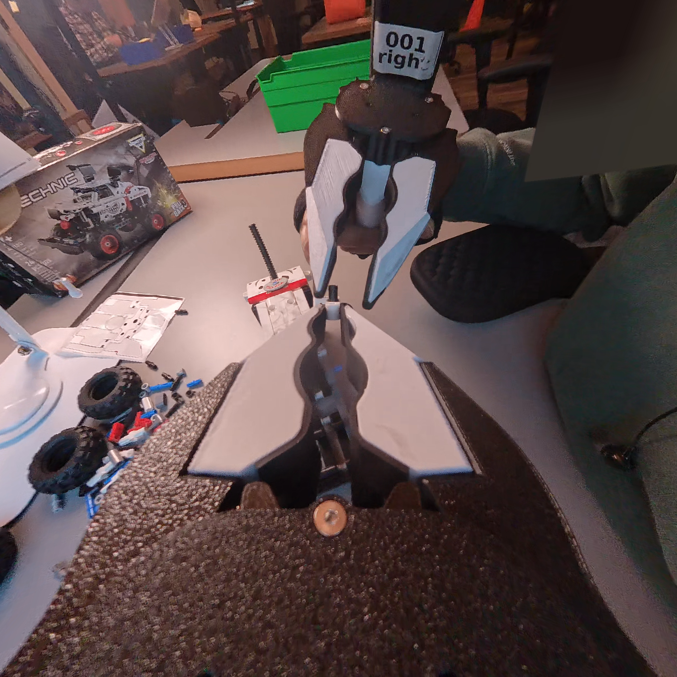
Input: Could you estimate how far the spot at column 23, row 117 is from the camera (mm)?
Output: 464
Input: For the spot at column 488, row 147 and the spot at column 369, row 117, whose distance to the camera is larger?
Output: spot at column 488, row 147
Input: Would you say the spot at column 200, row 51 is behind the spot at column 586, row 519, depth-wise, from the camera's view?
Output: Yes
